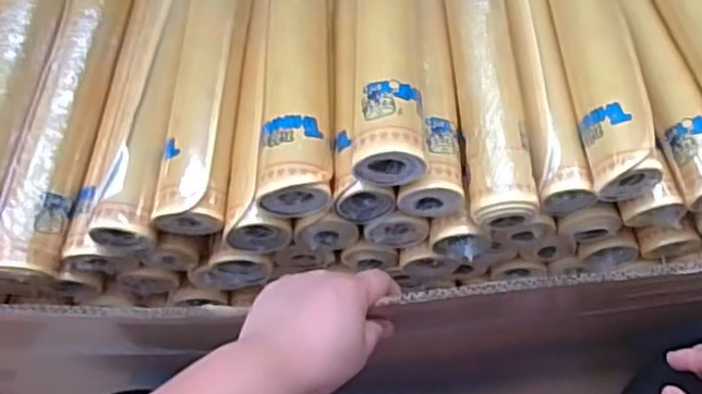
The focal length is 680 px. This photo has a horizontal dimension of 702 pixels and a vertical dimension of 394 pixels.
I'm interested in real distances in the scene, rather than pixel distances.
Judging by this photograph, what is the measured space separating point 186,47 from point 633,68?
1.518 feet

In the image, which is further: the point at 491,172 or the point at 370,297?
the point at 491,172

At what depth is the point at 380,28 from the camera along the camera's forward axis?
0.646 metres

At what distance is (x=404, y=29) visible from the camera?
0.666m

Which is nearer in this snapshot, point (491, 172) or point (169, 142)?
point (491, 172)

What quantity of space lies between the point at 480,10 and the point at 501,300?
306mm

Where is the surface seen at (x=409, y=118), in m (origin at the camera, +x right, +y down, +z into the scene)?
(0.053, -0.070, 0.596)

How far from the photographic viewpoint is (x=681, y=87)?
2.088 ft

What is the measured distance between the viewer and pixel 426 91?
0.657 meters

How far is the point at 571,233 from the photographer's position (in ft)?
2.206

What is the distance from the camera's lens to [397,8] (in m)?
0.667

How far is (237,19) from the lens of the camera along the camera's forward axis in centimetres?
75.1

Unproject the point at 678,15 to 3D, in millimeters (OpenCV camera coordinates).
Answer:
(345, -190, 658)

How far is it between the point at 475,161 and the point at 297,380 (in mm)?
279

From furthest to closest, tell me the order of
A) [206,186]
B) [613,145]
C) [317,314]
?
1. [206,186]
2. [613,145]
3. [317,314]

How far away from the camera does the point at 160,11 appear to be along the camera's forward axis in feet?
2.532

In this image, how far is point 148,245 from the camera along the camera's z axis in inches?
27.44

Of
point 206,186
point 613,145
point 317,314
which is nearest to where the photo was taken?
point 317,314

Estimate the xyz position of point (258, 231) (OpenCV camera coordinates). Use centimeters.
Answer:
(-8.3, 3.1, 67.5)

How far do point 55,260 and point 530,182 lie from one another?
0.467 m

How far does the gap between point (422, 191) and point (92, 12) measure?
438 millimetres
